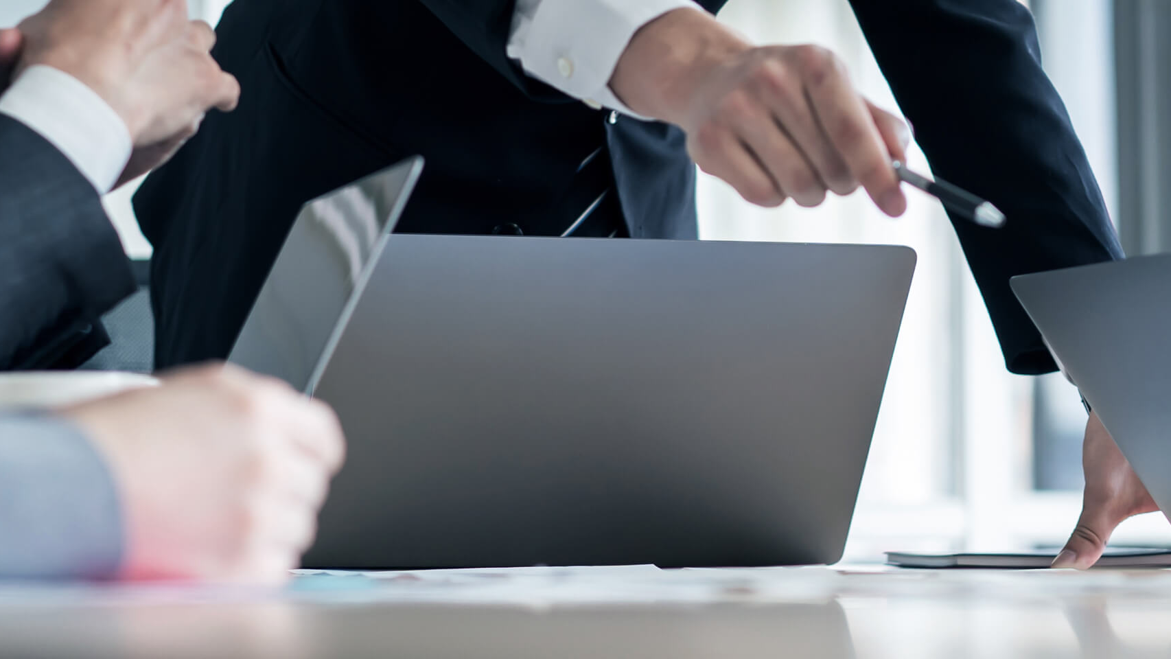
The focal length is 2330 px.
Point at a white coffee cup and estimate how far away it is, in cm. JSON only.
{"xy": [44, 388], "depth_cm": 116.9}
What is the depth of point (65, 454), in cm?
93.8
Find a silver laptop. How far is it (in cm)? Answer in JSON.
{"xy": [608, 399], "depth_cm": 153.7}
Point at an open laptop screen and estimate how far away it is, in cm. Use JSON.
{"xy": [321, 275], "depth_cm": 125.4}
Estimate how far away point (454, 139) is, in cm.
212.1
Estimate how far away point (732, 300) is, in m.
1.53
